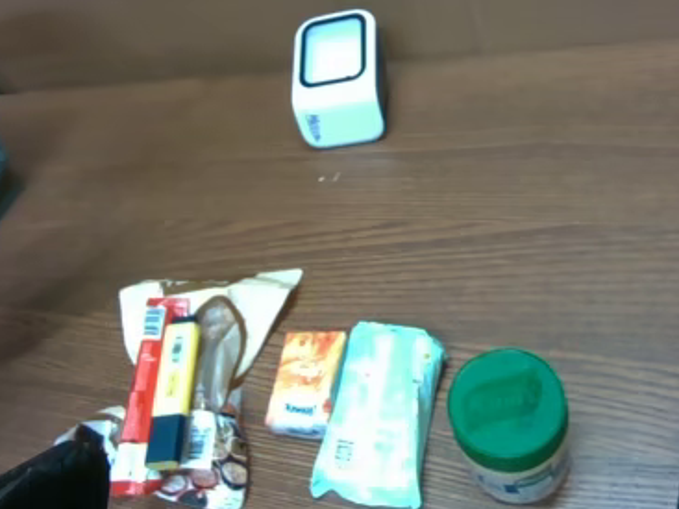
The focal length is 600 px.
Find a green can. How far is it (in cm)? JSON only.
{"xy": [506, 402], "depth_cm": 33.0}
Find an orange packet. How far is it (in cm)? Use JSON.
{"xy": [313, 348], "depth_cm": 45.7}
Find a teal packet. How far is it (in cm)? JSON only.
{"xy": [374, 441], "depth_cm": 40.2}
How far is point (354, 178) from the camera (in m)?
0.603
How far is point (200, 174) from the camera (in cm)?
67.3
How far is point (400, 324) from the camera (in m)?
0.480
